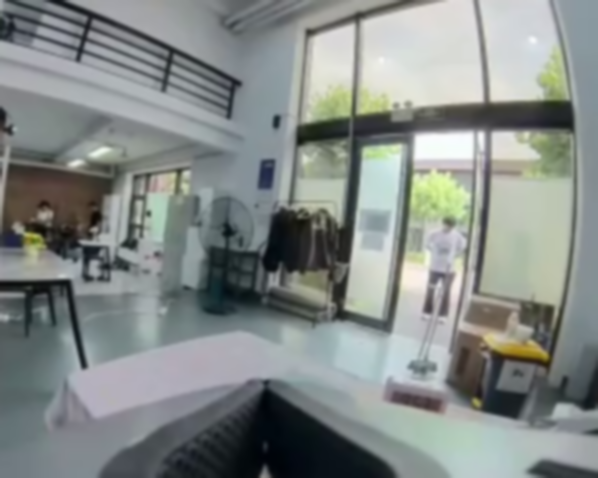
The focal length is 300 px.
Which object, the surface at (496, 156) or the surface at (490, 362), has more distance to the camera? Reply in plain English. the surface at (496, 156)
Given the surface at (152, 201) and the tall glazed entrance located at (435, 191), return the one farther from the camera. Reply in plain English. I think the surface at (152, 201).
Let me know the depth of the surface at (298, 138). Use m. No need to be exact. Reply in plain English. 4.4 meters from the camera.
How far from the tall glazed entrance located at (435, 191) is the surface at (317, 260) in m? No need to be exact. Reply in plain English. approx 1.6 meters
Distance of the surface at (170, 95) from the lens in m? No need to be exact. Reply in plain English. The surface at (170, 95) sits about 3.6 meters away.
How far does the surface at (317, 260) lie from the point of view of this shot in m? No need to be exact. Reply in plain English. Roughly 3.7 meters.
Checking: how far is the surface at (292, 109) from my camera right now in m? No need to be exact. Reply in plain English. Around 4.3 meters.
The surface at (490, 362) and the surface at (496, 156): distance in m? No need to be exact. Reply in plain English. 2.2 meters or so.
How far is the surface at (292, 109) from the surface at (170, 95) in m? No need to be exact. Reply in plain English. approx 1.8 meters
